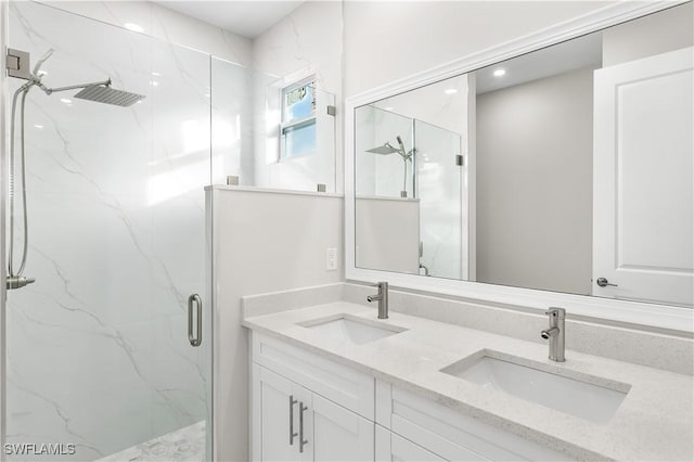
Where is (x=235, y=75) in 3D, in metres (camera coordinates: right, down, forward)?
(-0.54, -0.76, 1.78)

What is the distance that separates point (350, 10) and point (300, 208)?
1185 mm

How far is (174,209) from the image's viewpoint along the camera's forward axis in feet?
5.90

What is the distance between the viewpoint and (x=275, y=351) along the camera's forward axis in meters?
1.45

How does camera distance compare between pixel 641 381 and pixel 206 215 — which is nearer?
pixel 641 381

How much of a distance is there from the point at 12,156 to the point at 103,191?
0.33 metres

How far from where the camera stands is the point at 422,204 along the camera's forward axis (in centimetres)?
170

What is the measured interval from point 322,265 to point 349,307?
26 centimetres

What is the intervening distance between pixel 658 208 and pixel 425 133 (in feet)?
2.96

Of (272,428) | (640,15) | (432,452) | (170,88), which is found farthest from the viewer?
(170,88)

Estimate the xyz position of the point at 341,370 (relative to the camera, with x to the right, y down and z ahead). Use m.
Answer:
(-0.02, 0.45, 1.18)

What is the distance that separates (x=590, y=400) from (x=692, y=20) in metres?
1.09

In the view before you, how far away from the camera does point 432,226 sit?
1662mm

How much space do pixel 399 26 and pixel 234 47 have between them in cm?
156

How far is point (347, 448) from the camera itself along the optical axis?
1.16 meters

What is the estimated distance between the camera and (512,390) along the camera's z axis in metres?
1.15

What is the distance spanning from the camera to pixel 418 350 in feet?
3.91

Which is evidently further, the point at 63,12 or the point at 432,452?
the point at 63,12

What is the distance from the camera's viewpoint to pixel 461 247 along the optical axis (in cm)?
155

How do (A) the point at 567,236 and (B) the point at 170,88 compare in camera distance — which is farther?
(B) the point at 170,88

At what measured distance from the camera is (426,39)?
5.52ft

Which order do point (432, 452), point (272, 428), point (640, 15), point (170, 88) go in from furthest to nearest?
point (170, 88), point (272, 428), point (640, 15), point (432, 452)

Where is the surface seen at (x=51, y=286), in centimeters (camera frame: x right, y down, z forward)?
(-123, 23, 153)
